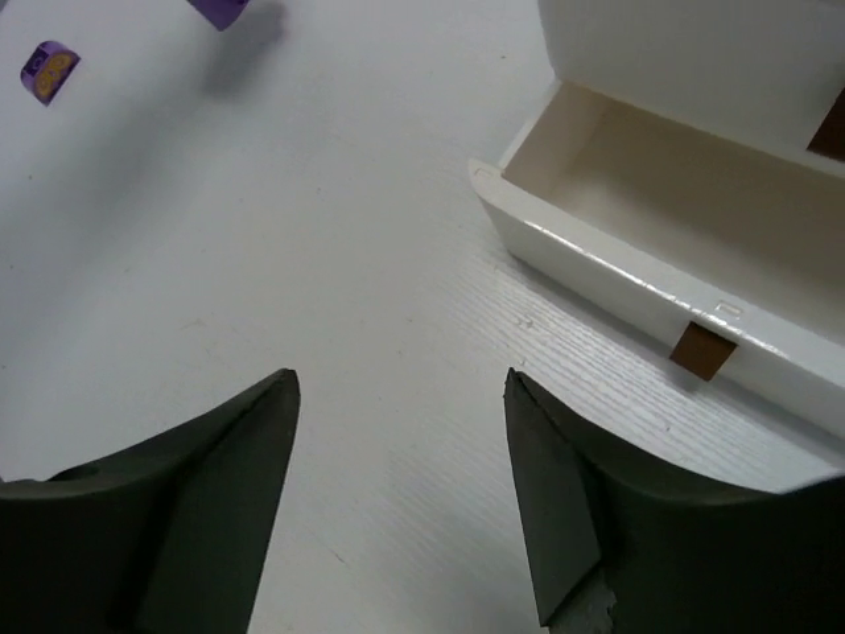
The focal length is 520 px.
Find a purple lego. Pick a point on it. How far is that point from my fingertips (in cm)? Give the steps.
Where the fingertips would meet: at (400, 382), depth ~ 14.9 cm
Purple lego: at (50, 65), depth ~ 52.9 cm
Ahead = object depth - fingertip depth = 52.9 - 14.9 = 38.0 cm
Right of the fingertips ~ -37.8 cm
Down from the fingertips ~ -28.5 cm
Distance = sqrt(ahead**2 + right**2 + down**2) = sqrt(38.0**2 + (-37.8)**2 + (-28.5)**2) = 60.7 cm
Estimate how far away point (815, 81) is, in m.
0.169
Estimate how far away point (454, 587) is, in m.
0.280
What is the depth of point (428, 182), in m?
0.348
